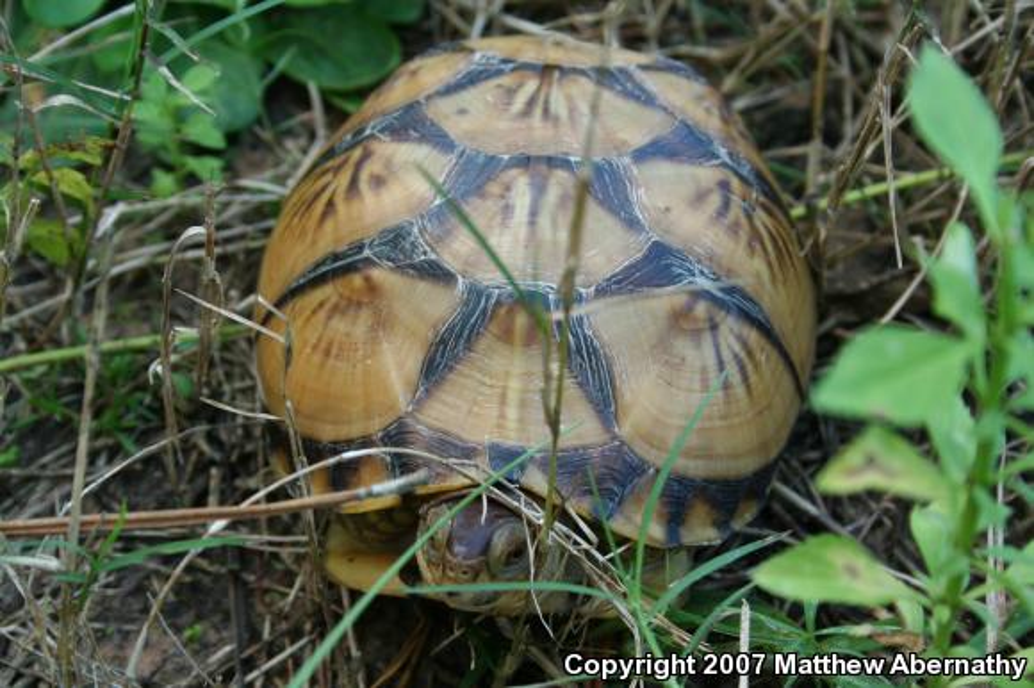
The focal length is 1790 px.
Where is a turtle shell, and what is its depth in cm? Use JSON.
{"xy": [476, 337], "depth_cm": 37.1}
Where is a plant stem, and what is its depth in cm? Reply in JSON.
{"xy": [983, 432], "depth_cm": 26.5}
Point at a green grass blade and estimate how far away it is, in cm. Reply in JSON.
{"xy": [667, 473], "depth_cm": 35.4}
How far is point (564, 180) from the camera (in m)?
0.390
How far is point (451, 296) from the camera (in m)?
0.377
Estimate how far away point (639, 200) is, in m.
0.395
